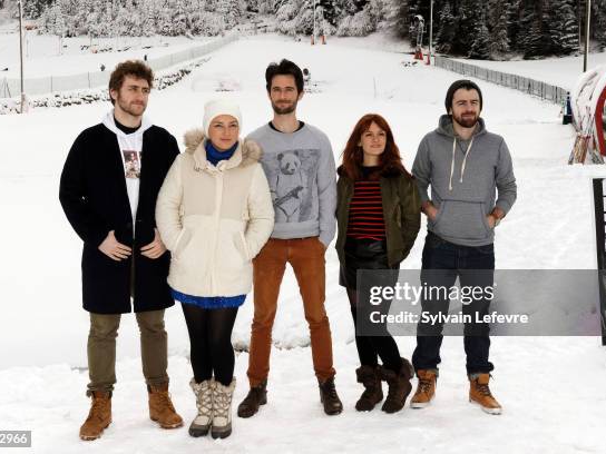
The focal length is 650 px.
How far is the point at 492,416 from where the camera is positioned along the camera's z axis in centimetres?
422

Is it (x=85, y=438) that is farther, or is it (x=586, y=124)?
(x=586, y=124)

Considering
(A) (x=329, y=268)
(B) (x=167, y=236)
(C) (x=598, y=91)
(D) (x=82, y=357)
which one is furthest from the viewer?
(C) (x=598, y=91)

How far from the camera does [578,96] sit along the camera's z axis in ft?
61.5

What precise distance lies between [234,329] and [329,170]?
266 cm

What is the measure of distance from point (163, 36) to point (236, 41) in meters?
19.1

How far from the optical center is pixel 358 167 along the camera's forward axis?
4227 mm

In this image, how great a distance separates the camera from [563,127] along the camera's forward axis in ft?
71.5

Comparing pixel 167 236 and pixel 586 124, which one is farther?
pixel 586 124

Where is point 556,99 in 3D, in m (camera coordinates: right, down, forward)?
(12.49, -6.29, 32.43)

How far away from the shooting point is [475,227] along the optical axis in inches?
168

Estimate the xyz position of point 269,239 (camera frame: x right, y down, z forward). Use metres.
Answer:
(-0.22, 0.08, 4.23)

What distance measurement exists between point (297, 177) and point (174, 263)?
0.94 m

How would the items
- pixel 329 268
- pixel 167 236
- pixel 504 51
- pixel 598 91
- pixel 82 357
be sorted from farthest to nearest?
pixel 504 51 > pixel 598 91 > pixel 329 268 > pixel 82 357 > pixel 167 236

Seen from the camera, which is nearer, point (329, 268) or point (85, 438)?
point (85, 438)

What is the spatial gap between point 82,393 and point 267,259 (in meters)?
1.84

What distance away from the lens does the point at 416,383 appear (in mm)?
4756

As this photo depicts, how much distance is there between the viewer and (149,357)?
4.16 m

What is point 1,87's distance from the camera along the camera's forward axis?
35.3 meters

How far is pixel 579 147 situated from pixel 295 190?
12322mm

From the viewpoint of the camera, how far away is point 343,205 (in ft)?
13.7

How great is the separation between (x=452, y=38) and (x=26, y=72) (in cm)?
3745

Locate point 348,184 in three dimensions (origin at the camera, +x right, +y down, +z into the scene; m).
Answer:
(0.29, -0.27, 4.20)
